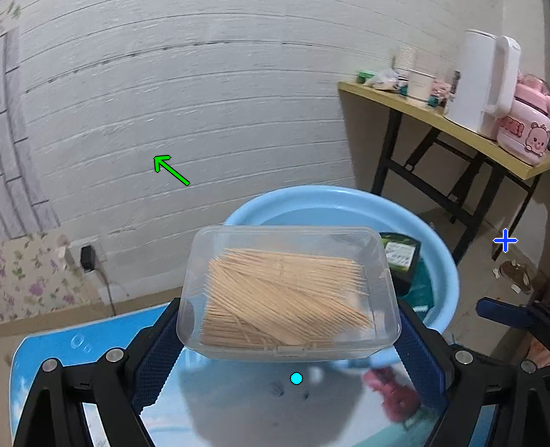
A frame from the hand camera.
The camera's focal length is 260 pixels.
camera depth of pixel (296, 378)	23.0 cm.
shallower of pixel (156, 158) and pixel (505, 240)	Pixel (156, 158).
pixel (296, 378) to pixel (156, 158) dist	60.7 cm.
